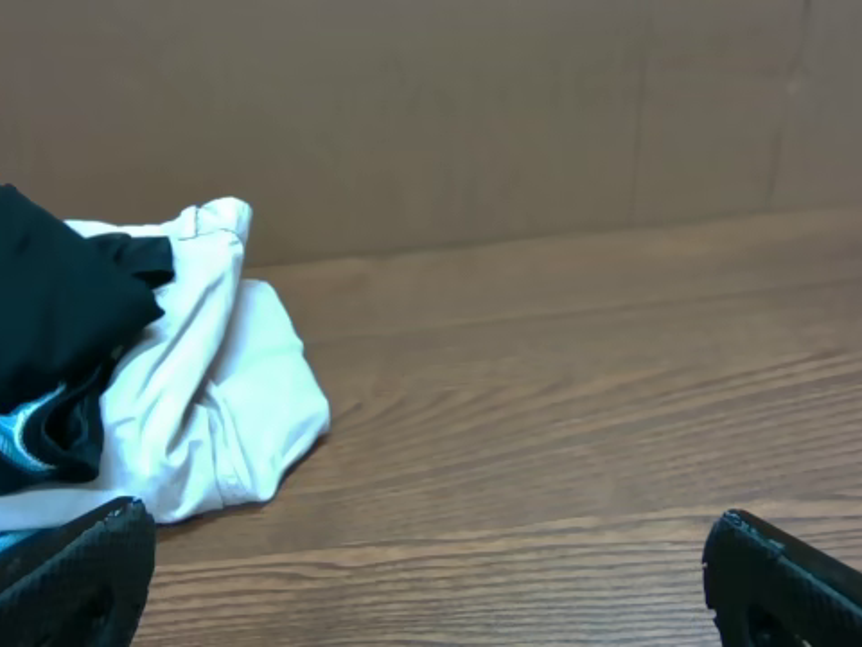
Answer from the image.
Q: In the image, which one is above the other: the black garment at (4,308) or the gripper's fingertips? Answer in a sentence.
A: The black garment at (4,308) appears above the gripper's fingertips in the image.
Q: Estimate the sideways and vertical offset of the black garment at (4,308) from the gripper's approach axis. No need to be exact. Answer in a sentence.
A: In gripper coordinates, pointing the fingers straight at the black garment at (4,308) calls for a shift of 22 cm to the left and 5 cm down.
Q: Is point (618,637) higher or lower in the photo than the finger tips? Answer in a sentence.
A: In the photo, point (618,637) appears lower than the finger tips.
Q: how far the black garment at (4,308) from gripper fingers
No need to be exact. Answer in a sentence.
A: The separation between the fingertips and the black garment at (4,308) measures 30 cm.
